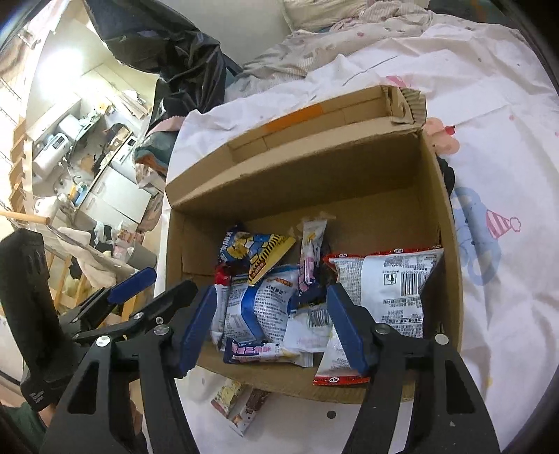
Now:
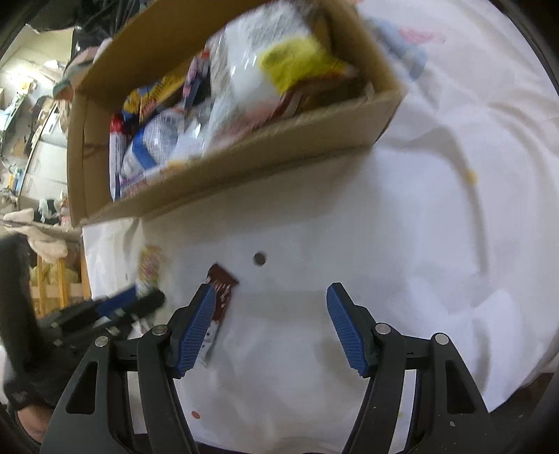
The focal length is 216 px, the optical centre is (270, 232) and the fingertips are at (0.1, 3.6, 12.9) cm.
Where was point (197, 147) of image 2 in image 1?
[309, 344]
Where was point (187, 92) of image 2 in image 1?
[304, 289]
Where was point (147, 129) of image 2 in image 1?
[257, 299]
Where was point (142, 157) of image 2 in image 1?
[250, 322]
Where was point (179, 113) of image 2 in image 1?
[286, 285]
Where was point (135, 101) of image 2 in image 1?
[240, 250]
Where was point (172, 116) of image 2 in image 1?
[280, 288]
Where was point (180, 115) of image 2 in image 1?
[288, 288]
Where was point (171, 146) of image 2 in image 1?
[281, 323]
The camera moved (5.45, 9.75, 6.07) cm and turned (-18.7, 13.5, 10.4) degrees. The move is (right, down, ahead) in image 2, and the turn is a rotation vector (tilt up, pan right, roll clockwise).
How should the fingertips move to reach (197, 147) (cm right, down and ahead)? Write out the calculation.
Match in image 1: (309, 344)
Lens distortion: too large to triangulate
Depth ≈ 14.2 cm
Right of the camera ≈ -5.4 cm
Down from the camera ≈ -6.2 cm
From the fingertips = (right, down, depth) − fingertips = (-5.4, -6.2, 14.2) − (0.1, 3.6, 12.9) = (-5.5, -9.8, 1.3) cm
Between the fingers? no
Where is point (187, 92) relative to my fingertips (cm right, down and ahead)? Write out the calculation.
Match in image 1: (304, 289)
Lens distortion: too large to triangulate
Depth ≈ 13.7 cm
Right of the camera ≈ -6.7 cm
Down from the camera ≈ -11.2 cm
From the fingertips = (right, down, depth) − fingertips = (-6.7, -11.2, 13.7) − (0.1, 3.6, 12.9) = (-6.8, -14.8, 0.8) cm
Between the fingers? no
